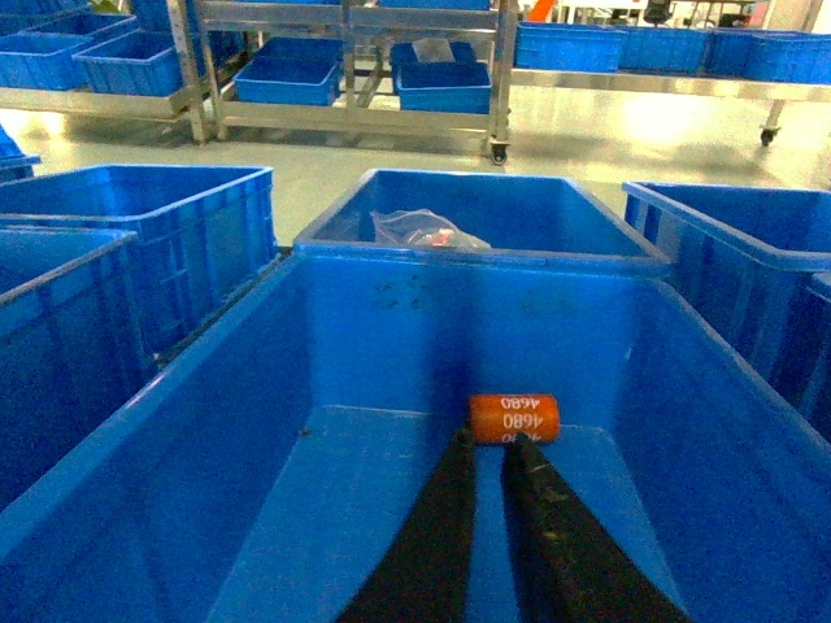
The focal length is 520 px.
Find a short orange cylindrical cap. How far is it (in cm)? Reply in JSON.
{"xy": [514, 417], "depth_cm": 44.8}
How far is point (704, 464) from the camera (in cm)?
32.0
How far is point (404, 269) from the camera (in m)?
0.452
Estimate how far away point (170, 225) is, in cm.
58.3
